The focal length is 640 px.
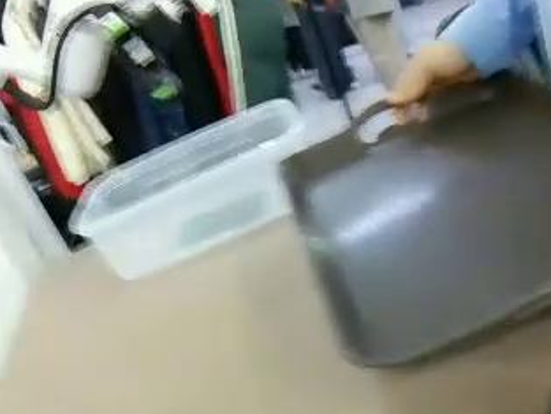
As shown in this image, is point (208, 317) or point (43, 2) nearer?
point (208, 317)

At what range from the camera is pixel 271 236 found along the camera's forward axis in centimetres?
78.4

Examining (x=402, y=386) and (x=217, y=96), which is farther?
(x=217, y=96)

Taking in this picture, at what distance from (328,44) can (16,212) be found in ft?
6.950

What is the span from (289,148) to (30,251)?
1.651 m

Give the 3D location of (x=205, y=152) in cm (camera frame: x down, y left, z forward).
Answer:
(-8.1, 10.3, 93.6)

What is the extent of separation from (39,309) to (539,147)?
71.6 centimetres

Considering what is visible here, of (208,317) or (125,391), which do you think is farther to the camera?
(208,317)

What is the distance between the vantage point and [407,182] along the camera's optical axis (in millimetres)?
546

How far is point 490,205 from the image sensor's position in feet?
1.463

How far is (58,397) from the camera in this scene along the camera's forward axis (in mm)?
641

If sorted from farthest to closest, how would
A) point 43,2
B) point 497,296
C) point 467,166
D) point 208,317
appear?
point 43,2 > point 208,317 > point 467,166 > point 497,296

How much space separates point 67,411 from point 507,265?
46.2 cm

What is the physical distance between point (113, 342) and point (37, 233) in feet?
5.592

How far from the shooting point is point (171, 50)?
186.1 centimetres

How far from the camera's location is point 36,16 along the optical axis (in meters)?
1.845

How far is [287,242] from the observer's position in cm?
75.3

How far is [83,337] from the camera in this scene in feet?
2.444

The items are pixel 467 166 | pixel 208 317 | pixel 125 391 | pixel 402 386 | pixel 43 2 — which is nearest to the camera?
pixel 402 386

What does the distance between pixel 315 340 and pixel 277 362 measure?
1.54 inches

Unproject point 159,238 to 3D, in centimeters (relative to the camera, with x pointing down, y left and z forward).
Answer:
(3.9, 14.7, 79.5)

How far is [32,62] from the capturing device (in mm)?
895

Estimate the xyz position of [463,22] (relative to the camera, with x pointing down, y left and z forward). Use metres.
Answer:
(-0.198, -0.198, 0.636)
